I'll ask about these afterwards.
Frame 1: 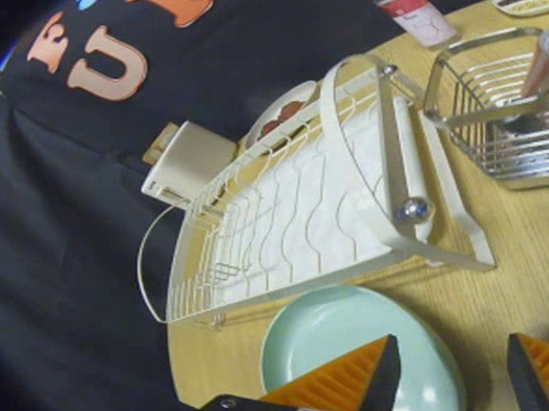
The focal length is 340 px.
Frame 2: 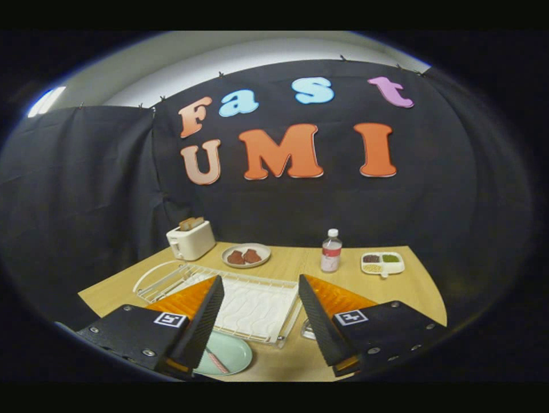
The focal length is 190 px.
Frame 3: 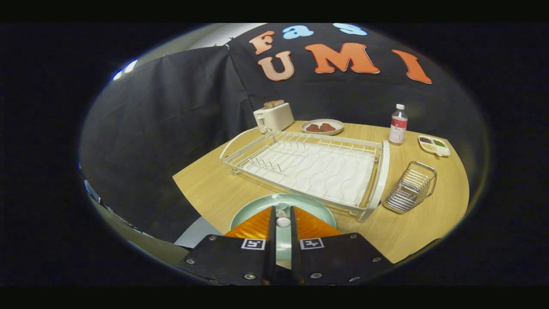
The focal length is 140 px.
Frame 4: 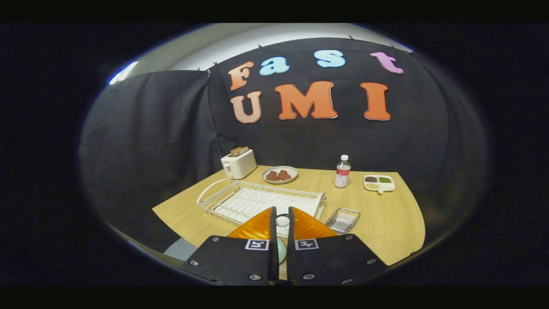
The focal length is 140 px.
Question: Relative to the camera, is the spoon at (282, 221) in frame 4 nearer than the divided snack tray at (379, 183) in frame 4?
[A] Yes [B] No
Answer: A

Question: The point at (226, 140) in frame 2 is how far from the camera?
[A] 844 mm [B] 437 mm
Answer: A

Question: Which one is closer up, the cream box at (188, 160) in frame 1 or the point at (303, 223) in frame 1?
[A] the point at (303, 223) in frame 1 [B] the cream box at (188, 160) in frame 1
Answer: A

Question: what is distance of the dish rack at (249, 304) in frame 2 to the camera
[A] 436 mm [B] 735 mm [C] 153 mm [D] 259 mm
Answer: A

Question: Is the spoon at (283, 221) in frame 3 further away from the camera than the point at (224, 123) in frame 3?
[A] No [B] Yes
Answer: A

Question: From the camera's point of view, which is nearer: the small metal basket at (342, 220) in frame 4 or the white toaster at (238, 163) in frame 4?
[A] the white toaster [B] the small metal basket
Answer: B

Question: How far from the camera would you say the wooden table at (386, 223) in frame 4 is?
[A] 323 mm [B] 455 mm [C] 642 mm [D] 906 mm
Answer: A

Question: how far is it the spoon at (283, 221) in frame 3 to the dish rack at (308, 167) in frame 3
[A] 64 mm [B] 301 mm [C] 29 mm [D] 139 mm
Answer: B

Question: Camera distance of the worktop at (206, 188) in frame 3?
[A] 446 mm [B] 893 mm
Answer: A

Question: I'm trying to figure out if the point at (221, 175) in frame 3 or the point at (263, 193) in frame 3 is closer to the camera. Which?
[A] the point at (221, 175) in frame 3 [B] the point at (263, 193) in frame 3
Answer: B

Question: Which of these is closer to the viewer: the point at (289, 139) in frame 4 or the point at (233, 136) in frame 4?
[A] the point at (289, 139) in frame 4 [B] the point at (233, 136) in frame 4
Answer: A

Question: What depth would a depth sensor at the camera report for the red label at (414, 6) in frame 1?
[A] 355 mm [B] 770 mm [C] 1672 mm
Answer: A

